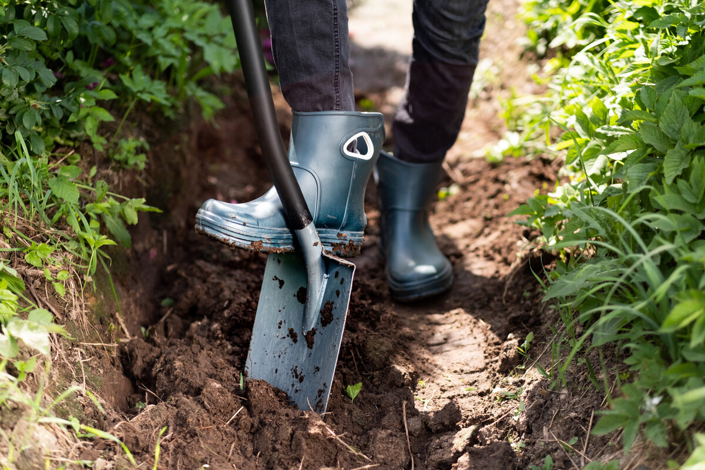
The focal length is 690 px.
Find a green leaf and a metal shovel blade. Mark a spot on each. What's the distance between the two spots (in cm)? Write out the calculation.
Green leaf: pixel (624, 144), depth ≈ 101.7 cm
Metal shovel blade: pixel (286, 335), depth ≈ 112.3 cm
Offset in the image plane ≈ 59.1 cm
Depth offset = 112.3 - 101.7 = 10.6 cm
Straight-line distance = √(offset in the image plane² + depth offset²) = √(59.1² + 10.6²) = 60.0 cm
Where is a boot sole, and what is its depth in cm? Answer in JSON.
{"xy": [272, 237], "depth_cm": 108.1}
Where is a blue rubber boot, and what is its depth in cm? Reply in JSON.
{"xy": [318, 186], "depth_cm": 111.3}
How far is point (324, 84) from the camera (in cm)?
108.4
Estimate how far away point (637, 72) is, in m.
1.130
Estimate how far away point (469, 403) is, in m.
1.081
